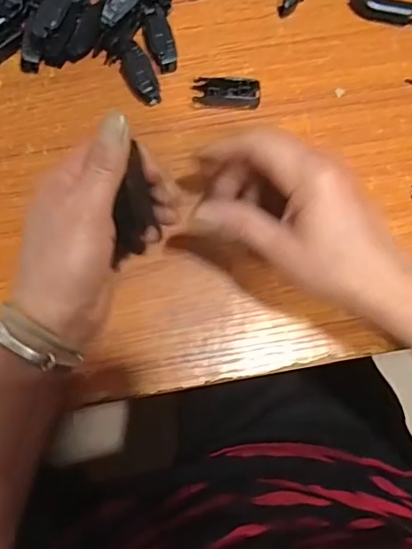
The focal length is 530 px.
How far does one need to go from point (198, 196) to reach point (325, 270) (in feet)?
0.401

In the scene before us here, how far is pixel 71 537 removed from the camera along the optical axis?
0.407 metres

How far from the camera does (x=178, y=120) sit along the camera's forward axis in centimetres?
38.5

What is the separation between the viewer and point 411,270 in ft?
0.994

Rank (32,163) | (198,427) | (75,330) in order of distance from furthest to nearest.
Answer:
(198,427)
(32,163)
(75,330)

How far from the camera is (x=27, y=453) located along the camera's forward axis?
0.291 m

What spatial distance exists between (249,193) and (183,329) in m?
0.100

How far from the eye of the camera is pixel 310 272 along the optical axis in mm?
294

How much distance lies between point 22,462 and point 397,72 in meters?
0.373

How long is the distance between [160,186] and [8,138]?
0.464ft

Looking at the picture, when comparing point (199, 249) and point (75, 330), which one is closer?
point (75, 330)

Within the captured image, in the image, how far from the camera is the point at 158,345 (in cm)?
35.4

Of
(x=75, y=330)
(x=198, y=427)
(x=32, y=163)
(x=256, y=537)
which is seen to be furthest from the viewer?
(x=198, y=427)

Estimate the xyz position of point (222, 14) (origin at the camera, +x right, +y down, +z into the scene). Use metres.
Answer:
(0.013, -0.204, 0.404)

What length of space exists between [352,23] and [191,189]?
186mm

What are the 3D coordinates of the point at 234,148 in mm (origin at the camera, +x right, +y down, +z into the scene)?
(16, -73, 304)

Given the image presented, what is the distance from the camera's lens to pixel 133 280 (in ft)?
1.176

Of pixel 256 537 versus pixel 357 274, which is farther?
pixel 256 537

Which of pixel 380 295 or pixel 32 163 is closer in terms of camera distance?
pixel 380 295

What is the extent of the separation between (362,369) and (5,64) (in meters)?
0.384

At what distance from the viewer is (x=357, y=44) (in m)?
0.405

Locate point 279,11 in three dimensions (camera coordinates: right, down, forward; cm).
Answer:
(5.7, -20.5, 40.5)

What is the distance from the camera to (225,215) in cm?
30.8
